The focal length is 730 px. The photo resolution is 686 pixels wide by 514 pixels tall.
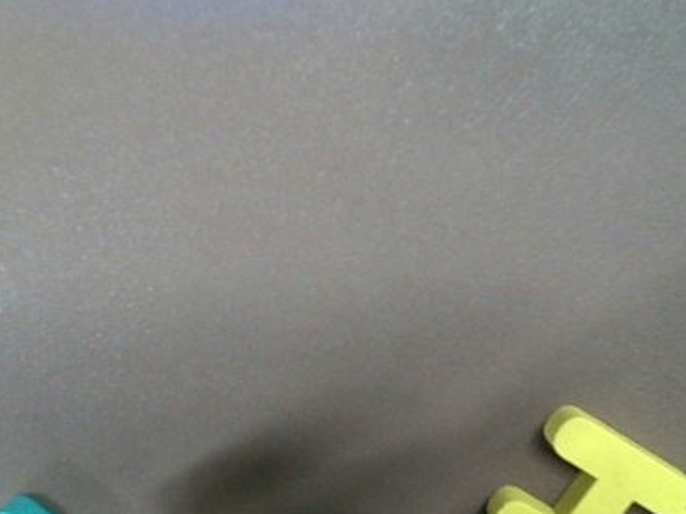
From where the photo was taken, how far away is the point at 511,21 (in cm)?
13.4

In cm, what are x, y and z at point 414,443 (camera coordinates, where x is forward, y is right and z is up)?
(14.4, 1.4, -3.8)

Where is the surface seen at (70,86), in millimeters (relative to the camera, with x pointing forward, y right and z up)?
(142, -53, 33)

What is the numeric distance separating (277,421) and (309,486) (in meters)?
0.016

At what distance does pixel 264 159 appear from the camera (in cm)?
14.1

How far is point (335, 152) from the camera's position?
0.139 metres

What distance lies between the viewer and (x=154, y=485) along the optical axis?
15.0 cm

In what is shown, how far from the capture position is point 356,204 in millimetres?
140

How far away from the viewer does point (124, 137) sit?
0.142 m

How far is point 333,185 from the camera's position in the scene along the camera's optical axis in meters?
0.140

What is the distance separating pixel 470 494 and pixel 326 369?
0.128 ft

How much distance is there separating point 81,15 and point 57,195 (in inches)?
1.36

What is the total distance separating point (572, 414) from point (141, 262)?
0.293 ft

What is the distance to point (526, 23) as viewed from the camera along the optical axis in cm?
13.4

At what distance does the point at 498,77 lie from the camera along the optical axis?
0.135 metres

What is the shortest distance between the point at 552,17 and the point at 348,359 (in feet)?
0.240

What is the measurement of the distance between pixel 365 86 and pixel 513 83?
2.7 cm

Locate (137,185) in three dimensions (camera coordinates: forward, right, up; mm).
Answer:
(143, -41, 14)
